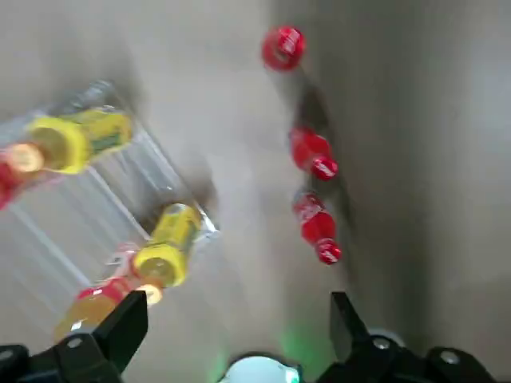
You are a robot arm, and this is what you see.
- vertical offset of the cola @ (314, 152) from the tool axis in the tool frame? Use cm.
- Up 7.5 centimeters
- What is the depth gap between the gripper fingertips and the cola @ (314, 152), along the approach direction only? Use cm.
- Roughly 22.4 centimeters
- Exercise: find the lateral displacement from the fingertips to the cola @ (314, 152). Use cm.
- Right 7.2 centimeters
